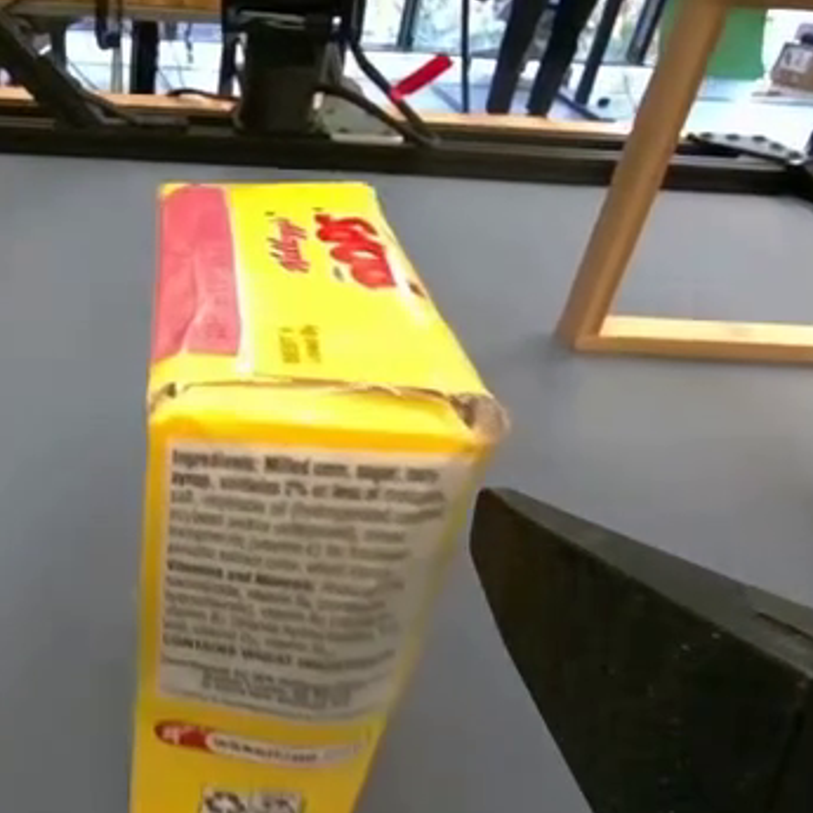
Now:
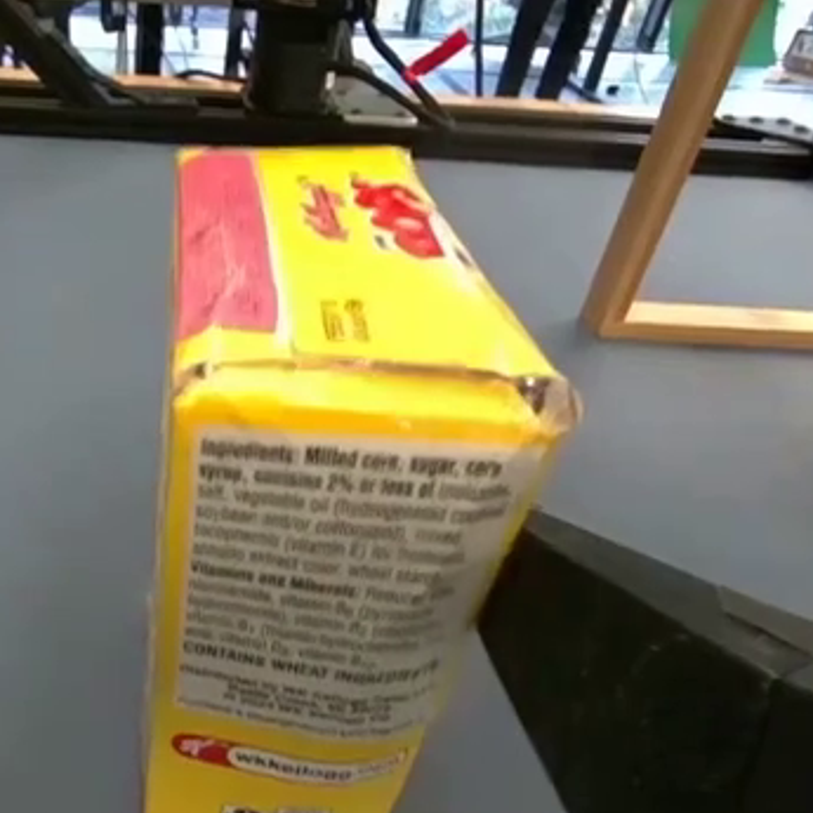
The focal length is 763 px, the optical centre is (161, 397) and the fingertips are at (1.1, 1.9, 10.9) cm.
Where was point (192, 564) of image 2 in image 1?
[167, 562]
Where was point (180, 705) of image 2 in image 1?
[161, 694]
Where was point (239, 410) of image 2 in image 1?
[204, 425]
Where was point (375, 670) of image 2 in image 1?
[335, 658]
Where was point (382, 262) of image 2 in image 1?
[338, 292]
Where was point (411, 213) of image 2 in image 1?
[368, 245]
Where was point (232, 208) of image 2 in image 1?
[205, 241]
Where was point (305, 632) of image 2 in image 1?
[270, 624]
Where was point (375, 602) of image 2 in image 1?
[331, 595]
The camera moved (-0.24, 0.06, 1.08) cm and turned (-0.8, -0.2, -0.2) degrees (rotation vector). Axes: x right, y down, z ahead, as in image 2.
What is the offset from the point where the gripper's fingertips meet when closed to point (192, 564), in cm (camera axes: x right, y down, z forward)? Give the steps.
Same point in image 1: (167, 562)
Lens distortion: small
With the camera's turn undone = (167, 562) rotated by (0.8, 0.2, 0.2) degrees = (169, 551)
Shift in x = 169 - 192 = -23 px
Pixels from centre = 169 - 161 = 8 px
Depth = (focal length * move right - pixels from centre * move ahead) / shift = (763 * (-0.24) - 8 * 1.08) / (-23) = (-183.12 - 8.64) / (-23) = -191.76 / (-23) = 8.3 cm
Right of the camera = (x - centre x) * depth / focal length = (192 - 161) * 8.3 / 763 = 0.3 cm
Down from the camera = (y - centre y) * depth / focal length = (564 - 397) * 8.3 / 763 = 1.8 cm
From the fingertips = (right, down, depth) - fingertips = (0.3, 1.8, 8.3) - (1.1, 1.9, 10.9) = (-0.8, -0.1, -2.6) cm
Would the fingertips close on that exact spot? yes
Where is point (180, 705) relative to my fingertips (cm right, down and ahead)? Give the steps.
Same point in image 1: (161, 694)
Lens distortion: small
With the camera's turn undone = (161, 694) rotated by (0.8, 0.2, 0.2) degrees = (163, 682)
Shift in y = 682 - 705 = -23 px
Pixels from centre = 682 - 397 = 285 px
Depth = (focal length * move down - pixels from centre * move ahead) / shift = (763 * 0.06 - 285 * 1.08) / (-23) = (45.78 - 307.8) / (-23) = -262.02 / (-23) = 11.4 cm
Right of the camera = (x - centre x) * depth / focal length = (180 - 161) * 11.4 / 763 = 0.3 cm
Down from the camera = (y - centre y) * depth / focal length = (705 - 397) * 11.4 / 763 = 4.6 cm
From the fingertips = (right, down, depth) - fingertips = (0.3, 4.6, 11.4) - (1.1, 1.9, 10.9) = (-0.8, 2.7, 0.5) cm
Would the fingertips close on that exact spot? no
